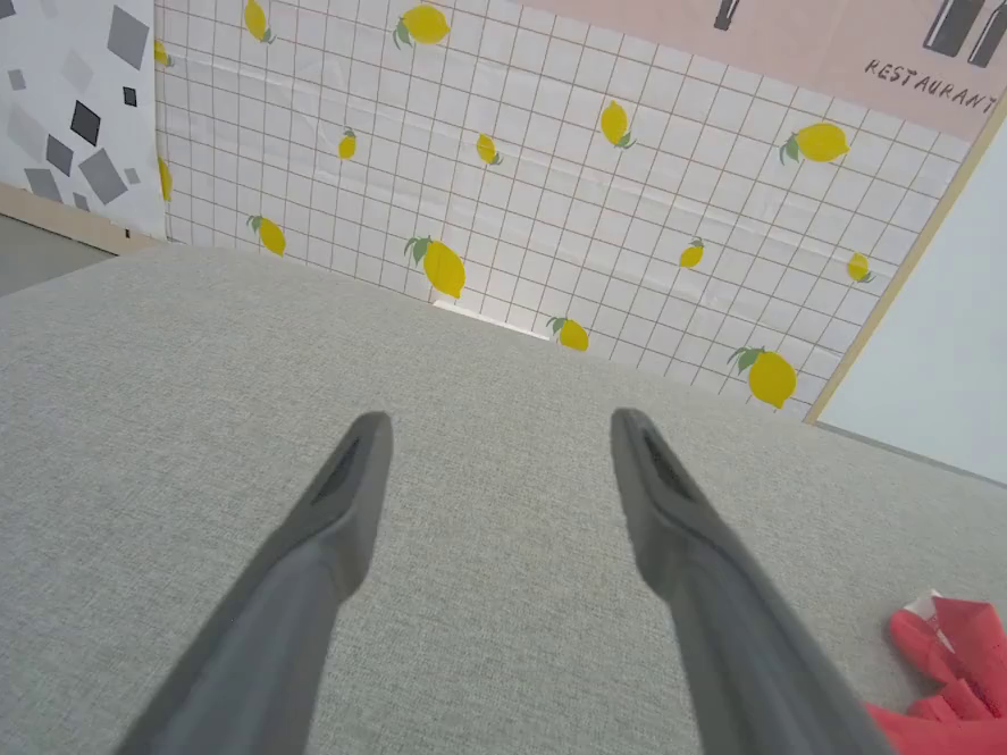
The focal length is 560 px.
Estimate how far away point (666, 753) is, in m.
0.191
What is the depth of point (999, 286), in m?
0.877
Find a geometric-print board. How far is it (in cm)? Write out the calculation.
Pixel: (569, 225)
Edges: (159, 67), (891, 278)
Size in pixels = √((891 − 159)² + (278 − 67)²) = 762 px
True size ≈ 115.6 cm
Distance = focal length × true size / size in pixels = 560 × 115.6 / 762 = 85.0 cm
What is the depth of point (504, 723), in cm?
18.9
